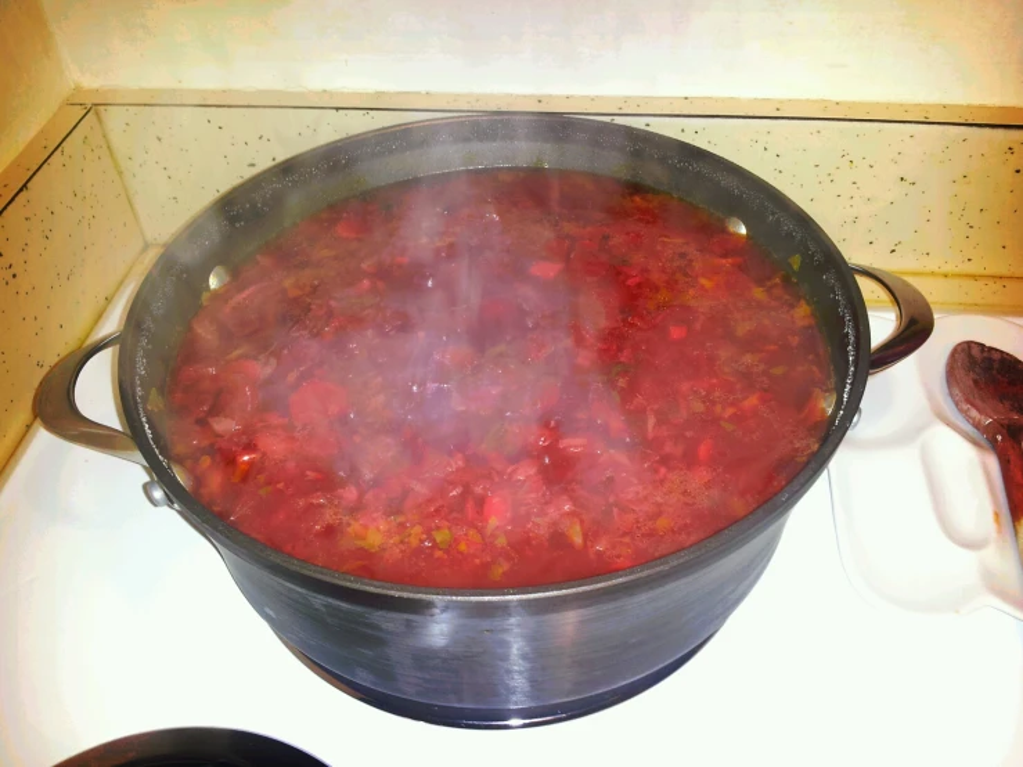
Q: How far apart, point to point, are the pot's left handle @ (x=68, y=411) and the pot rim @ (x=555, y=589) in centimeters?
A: 22.1 centimeters
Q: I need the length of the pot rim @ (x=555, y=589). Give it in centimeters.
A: 26.0 centimeters
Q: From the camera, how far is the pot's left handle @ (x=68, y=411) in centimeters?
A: 44.2 centimeters
